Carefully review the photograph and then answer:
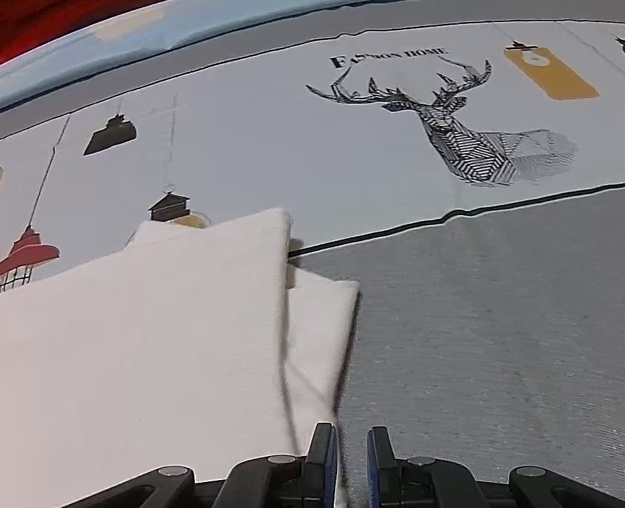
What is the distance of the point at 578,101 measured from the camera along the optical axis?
417 millimetres

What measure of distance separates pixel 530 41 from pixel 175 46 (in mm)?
445

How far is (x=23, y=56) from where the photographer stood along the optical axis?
2.226ft

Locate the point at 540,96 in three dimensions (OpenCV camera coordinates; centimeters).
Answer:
(21.1, -15.5, 42.4)

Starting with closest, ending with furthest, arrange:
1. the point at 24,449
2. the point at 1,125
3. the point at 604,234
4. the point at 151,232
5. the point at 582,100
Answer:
the point at 24,449
the point at 604,234
the point at 151,232
the point at 582,100
the point at 1,125

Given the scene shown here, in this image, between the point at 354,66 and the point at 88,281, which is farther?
the point at 354,66

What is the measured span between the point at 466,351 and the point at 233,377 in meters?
0.127

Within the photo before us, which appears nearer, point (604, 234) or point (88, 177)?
point (604, 234)

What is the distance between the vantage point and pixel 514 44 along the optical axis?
50.8cm

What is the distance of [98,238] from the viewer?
365mm

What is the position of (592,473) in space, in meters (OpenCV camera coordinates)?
(0.135, 0.103, 0.196)

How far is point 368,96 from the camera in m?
0.447

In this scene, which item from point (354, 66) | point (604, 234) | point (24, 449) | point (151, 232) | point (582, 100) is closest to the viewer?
point (24, 449)

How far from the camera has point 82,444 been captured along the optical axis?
245mm

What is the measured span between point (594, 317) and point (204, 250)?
247mm

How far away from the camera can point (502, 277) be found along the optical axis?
0.940ft

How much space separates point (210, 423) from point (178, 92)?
0.385m

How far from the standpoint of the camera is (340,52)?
20.54 inches

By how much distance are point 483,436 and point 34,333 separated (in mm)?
293

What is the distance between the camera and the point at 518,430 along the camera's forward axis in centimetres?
21.9

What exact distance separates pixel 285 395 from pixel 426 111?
284mm

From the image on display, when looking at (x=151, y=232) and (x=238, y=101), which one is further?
(x=238, y=101)

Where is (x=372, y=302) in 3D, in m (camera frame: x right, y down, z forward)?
(0.035, 0.028, 0.286)
